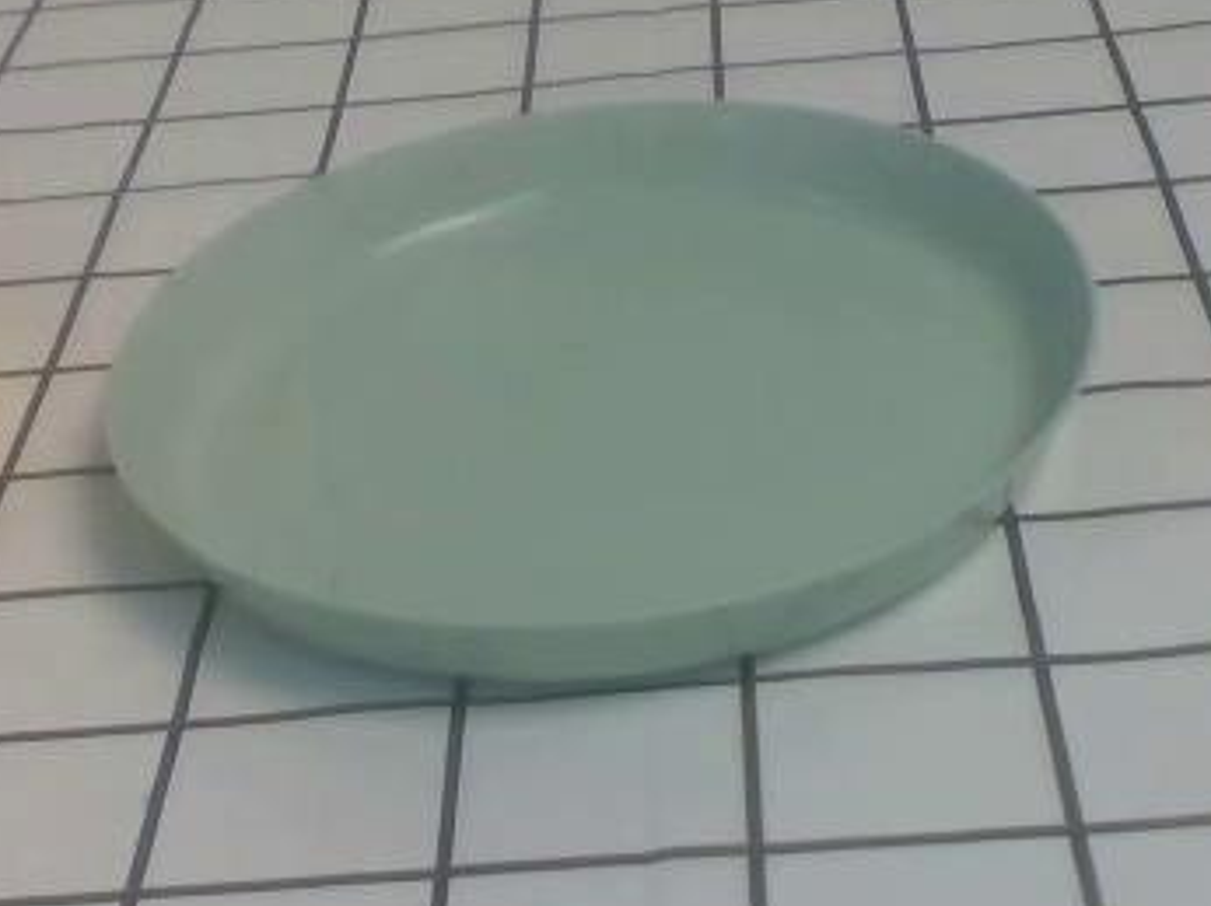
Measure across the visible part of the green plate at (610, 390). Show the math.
Physical size ≈ 18.0 cm
Edges: (110, 393), (1069, 393)
Size in the image = 1069 - 110 = 959 px
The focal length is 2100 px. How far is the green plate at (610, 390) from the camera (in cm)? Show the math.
Depth = focal length × physical size / size in the image = 2100 × 18.0 / 959 = 39.4 cm
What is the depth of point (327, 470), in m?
0.399
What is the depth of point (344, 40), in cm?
58.9
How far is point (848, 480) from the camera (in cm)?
38.4
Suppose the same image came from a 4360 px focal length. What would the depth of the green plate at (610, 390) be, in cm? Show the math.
Depth = focal length × physical size / size in the image = 4360 × 18.0 / 959 = 81.8 cm
